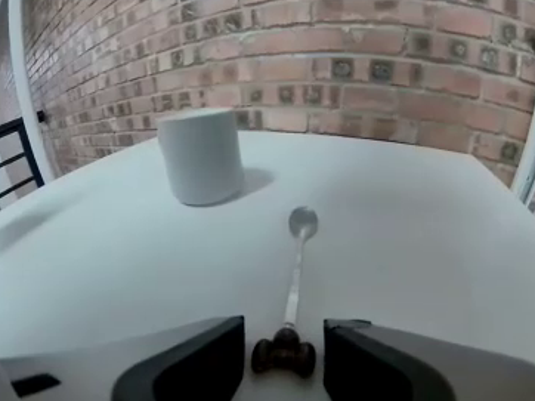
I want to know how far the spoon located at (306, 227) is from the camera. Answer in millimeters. 202 millimeters.
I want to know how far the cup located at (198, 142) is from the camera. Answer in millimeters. 197 millimeters.
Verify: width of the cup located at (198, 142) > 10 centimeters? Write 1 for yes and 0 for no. 0
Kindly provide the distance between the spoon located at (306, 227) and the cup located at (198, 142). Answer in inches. 5.0 inches.
